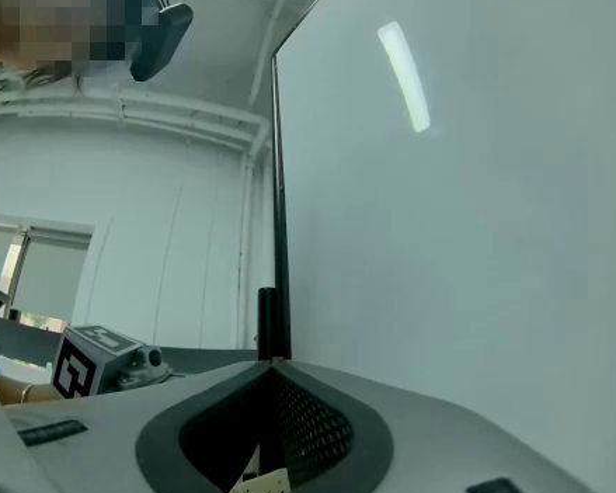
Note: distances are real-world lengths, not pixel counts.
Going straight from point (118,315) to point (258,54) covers two hundred forty-three centimetres.
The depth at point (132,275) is one hundred four centimetres.
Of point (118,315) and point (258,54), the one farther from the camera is point (258,54).
